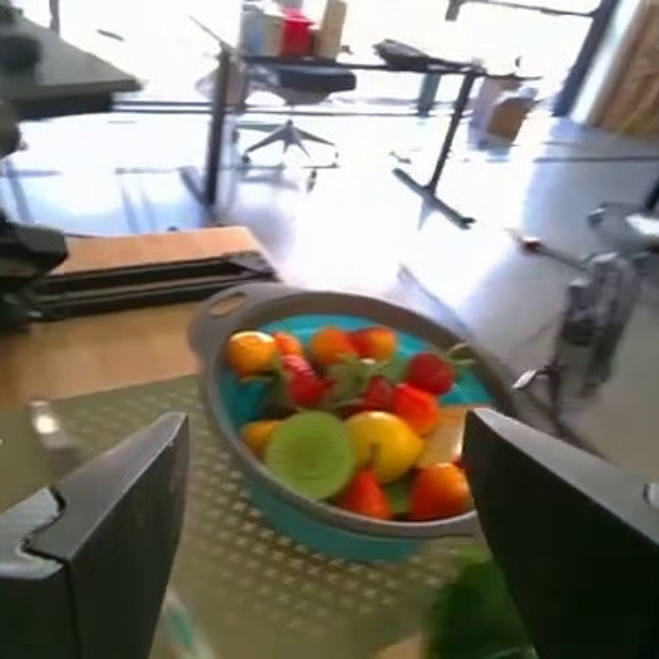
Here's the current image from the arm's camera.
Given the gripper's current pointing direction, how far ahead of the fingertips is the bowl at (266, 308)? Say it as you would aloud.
Two hundred eighty-five millimetres
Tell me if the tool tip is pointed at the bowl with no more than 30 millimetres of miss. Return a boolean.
False
